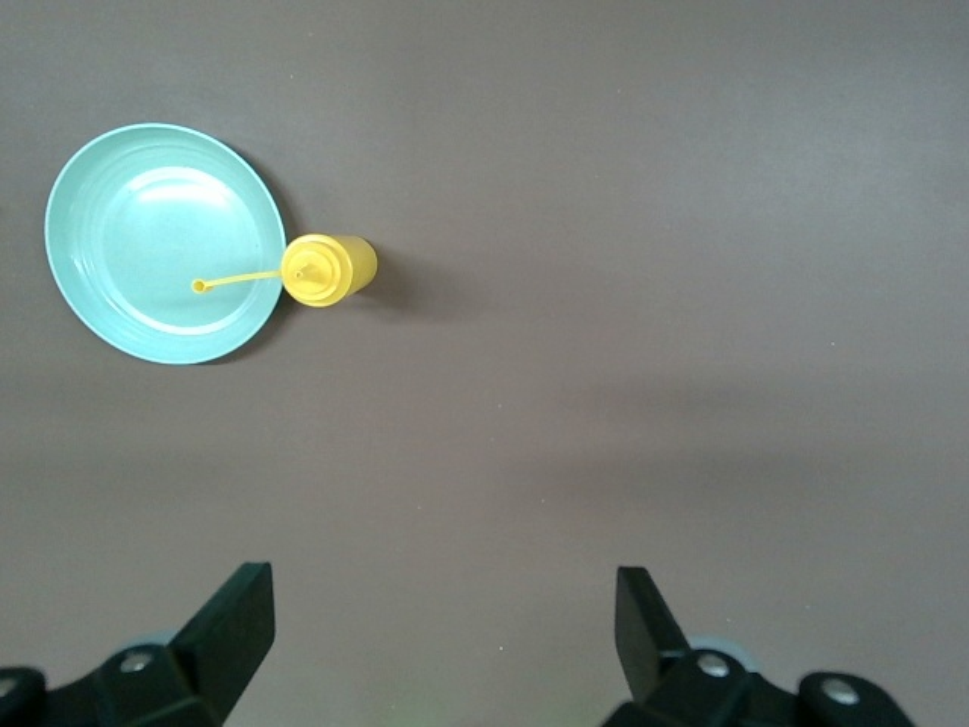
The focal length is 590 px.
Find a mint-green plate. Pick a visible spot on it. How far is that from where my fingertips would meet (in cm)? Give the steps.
Where the fingertips would meet: at (449, 579), depth ≈ 16.4 cm
Mint-green plate: at (156, 208), depth ≈ 50.0 cm
Ahead = object depth − fingertip depth = 50.0 − 16.4 = 33.6 cm
Right of the fingertips ≈ -27.5 cm
Down from the fingertips ≈ -19.6 cm
Straight-line distance = √(ahead² + right² + down²) = √(33.6² + (-27.5)² + (-19.6)²) = 47.6 cm
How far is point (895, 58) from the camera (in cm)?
50.3
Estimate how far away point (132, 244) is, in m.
0.506
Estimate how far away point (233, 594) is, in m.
0.130
